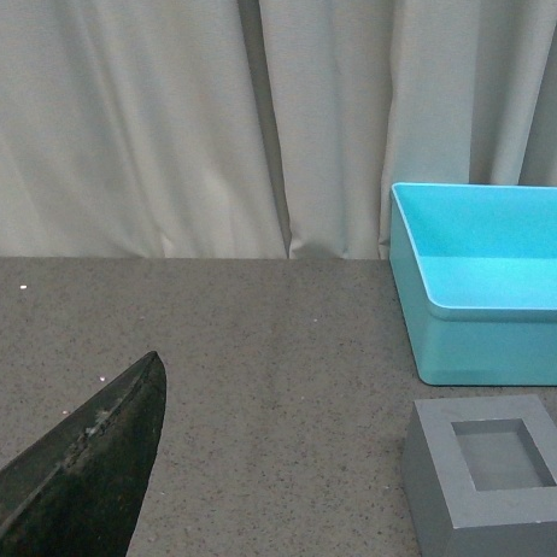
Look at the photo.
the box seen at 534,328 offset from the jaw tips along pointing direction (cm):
24.2
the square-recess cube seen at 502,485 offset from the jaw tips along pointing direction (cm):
11.3
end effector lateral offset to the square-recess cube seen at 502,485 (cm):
10.6 to the right
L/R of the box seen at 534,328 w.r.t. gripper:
right
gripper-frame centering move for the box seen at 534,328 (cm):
17.2 to the right, then 17.0 down
